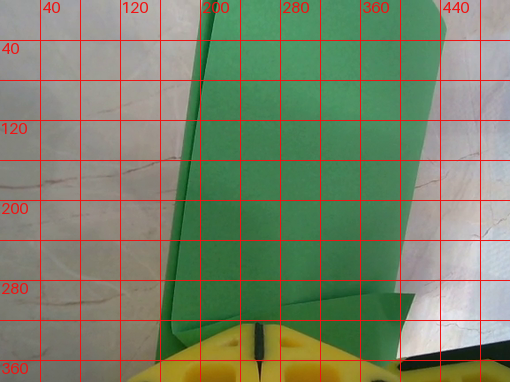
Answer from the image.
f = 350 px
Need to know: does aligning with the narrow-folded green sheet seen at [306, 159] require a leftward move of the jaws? No.
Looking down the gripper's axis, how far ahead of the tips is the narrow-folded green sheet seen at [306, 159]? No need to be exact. Approximately 1 inch.
